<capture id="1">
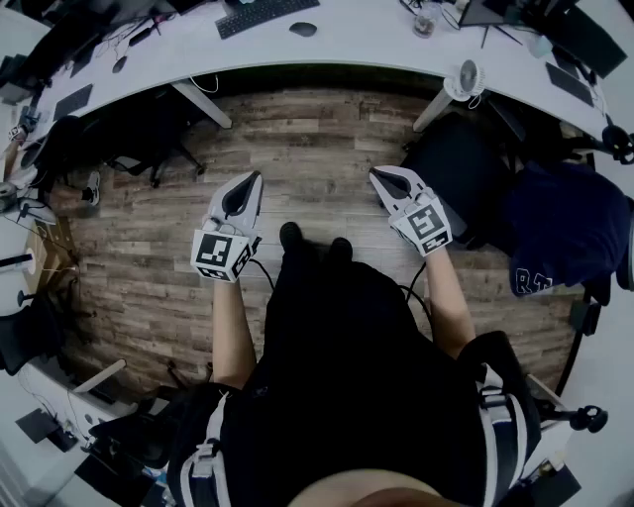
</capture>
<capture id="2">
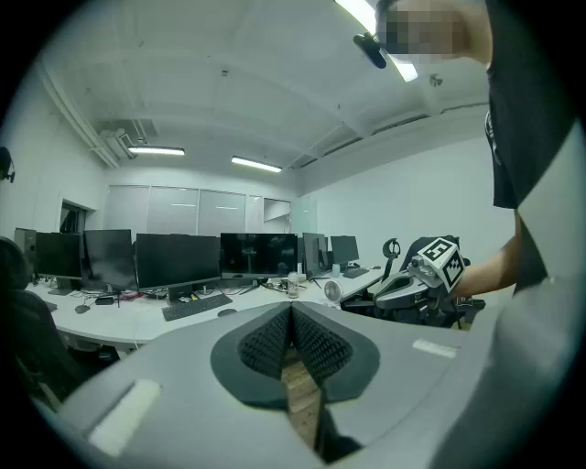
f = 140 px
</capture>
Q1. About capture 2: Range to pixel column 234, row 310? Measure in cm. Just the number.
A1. 68

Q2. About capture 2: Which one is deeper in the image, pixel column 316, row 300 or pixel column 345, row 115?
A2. pixel column 345, row 115

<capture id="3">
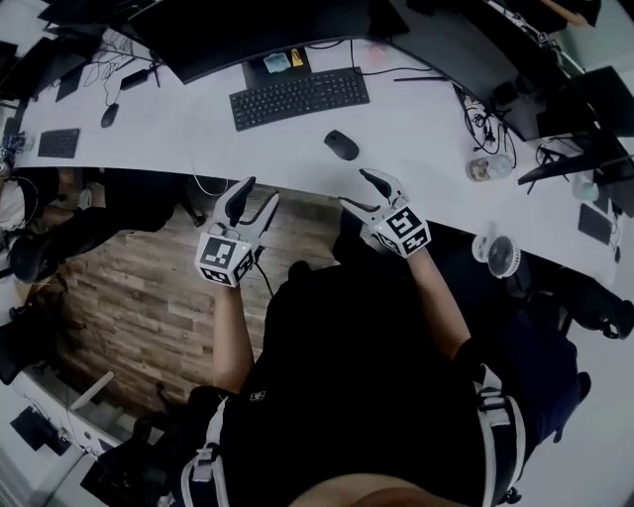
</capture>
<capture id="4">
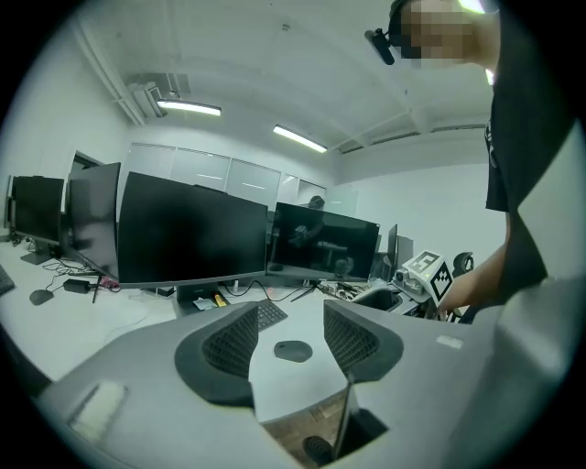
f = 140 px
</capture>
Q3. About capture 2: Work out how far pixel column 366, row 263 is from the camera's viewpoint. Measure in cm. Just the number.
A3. 260

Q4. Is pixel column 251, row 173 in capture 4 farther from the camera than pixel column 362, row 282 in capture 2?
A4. Yes

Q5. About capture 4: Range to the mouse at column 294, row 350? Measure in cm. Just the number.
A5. 33

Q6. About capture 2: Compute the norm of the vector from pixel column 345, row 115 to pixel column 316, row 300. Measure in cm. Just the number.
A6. 306

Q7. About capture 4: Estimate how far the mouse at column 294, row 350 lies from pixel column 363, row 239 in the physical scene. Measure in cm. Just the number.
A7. 65

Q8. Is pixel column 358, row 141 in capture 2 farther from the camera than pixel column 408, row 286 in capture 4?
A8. Yes

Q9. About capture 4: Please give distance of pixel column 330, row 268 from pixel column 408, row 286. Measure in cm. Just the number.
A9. 53

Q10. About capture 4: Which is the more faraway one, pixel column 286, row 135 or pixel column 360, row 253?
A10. pixel column 286, row 135

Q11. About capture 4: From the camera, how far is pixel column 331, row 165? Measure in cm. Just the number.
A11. 377

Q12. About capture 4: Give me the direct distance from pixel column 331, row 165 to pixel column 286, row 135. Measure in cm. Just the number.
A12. 192

